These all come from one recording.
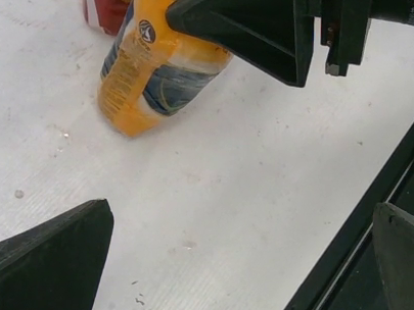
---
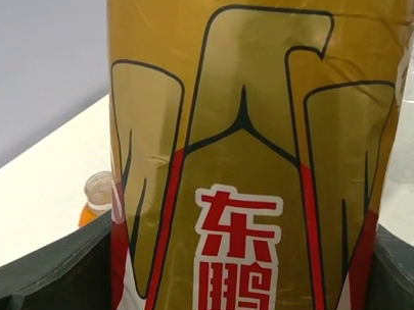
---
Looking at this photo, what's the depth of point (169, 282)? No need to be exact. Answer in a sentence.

Its depth is about 0.09 m.

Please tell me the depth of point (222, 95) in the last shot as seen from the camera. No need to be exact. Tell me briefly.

Depth: 0.08 m.

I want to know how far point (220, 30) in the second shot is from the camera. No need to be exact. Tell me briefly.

0.07 m, roughly.

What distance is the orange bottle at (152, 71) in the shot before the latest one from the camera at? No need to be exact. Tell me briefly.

About 0.28 m from the camera.

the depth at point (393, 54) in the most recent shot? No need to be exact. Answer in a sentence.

It's 0.08 m away.

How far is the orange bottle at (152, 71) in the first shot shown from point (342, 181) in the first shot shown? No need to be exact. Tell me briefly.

approx 0.26 m

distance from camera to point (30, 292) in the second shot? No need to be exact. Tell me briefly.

0.08 m or so.

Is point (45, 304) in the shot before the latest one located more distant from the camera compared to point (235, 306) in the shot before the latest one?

no

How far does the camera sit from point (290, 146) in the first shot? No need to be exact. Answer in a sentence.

That's 0.45 m.

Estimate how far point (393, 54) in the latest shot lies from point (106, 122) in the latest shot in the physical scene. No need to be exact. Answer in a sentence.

It's about 0.70 m.

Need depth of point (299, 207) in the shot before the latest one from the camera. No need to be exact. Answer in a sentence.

It's about 0.43 m away.

